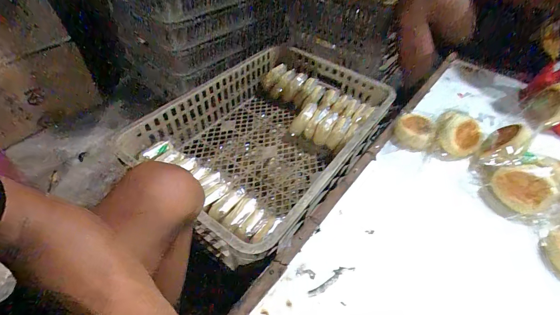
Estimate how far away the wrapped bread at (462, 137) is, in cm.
60.0
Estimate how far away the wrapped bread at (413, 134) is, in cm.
62.3
